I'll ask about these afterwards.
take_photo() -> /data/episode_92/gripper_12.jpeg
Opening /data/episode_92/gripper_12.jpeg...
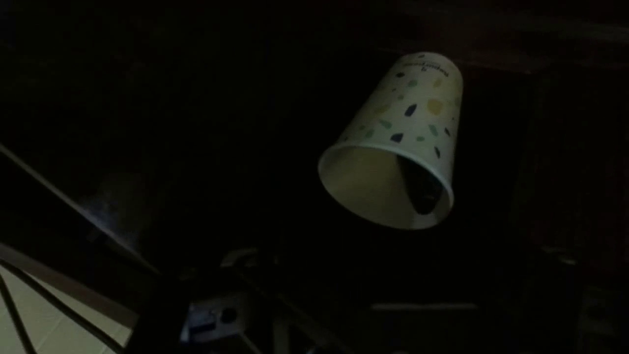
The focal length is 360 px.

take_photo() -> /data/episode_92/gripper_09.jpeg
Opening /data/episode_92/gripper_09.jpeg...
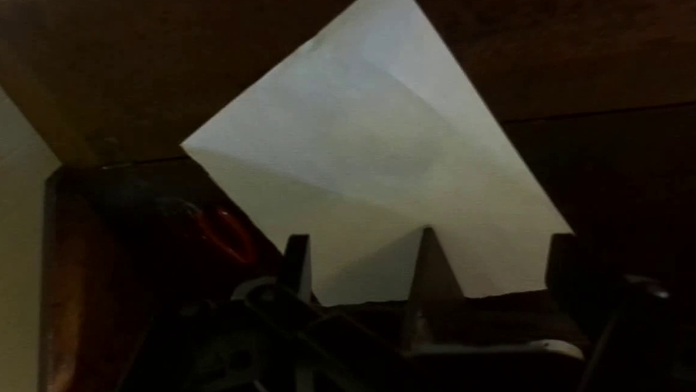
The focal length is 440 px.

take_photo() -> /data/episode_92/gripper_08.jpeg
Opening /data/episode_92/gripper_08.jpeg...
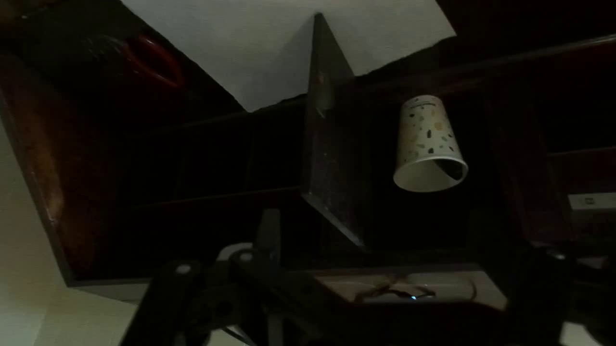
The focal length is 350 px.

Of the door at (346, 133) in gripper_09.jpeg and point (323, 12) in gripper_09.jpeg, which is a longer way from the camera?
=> door at (346, 133) in gripper_09.jpeg
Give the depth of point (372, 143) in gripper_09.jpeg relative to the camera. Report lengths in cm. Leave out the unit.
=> 34.9
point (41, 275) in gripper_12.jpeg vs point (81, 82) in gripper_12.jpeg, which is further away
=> point (41, 275) in gripper_12.jpeg
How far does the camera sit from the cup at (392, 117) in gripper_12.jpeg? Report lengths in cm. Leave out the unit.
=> 22.0
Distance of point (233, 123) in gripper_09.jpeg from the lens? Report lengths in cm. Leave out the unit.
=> 37.6
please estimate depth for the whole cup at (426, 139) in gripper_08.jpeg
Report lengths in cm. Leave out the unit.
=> 43.0
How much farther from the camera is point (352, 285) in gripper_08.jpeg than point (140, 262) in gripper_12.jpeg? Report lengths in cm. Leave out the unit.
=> 22.5
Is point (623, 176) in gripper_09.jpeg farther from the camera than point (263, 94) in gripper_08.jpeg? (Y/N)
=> N
